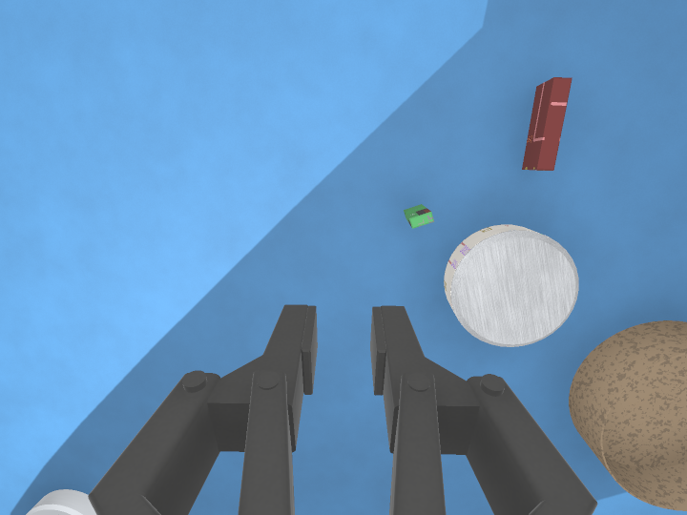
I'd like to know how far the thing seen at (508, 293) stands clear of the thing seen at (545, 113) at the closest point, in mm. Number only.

40

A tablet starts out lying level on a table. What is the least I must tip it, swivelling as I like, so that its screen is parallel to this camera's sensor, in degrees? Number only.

15

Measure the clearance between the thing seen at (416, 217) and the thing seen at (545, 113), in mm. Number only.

74

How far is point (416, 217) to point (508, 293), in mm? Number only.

86

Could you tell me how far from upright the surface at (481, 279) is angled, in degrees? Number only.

90

